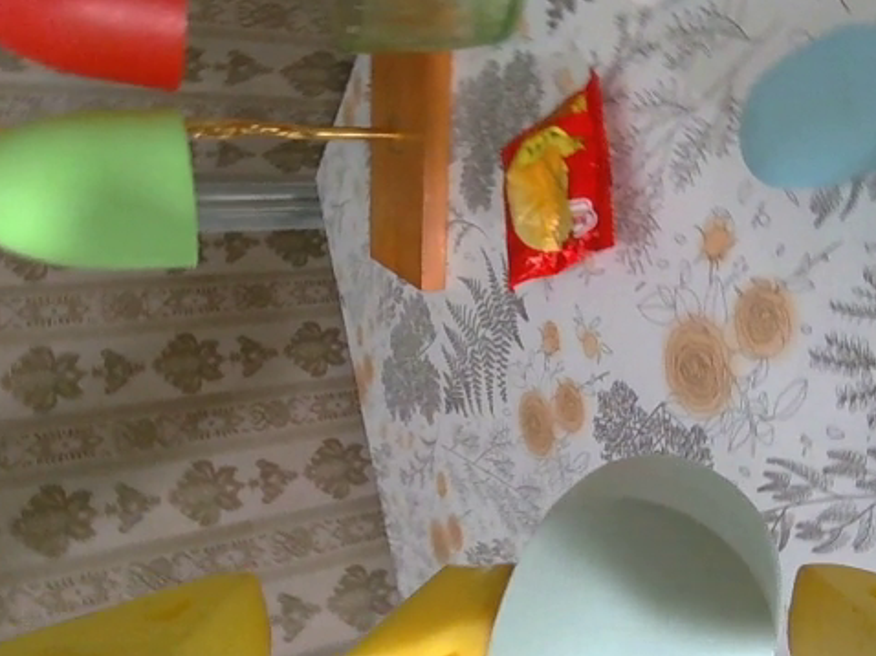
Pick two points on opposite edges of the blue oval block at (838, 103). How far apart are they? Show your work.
Real span ≈ 4.3 cm
Opposite edges: (808, 42), (872, 172)
Apparent span = √((872 − 808)² + (172 − 42)²) = 145 px
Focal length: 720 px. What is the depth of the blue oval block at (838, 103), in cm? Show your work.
Distance from the camera = focal length × real span ÷ apparent span = 720 × 4.3 ÷ 145 = 21.4 cm
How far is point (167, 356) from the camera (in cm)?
76.8
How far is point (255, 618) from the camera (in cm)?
9.1
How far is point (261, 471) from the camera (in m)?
0.768
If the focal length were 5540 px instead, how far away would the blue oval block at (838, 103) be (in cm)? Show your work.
Distance from the camera = focal length × real span ÷ apparent span = 5540 × 4.3 ÷ 145 = 164.3 cm
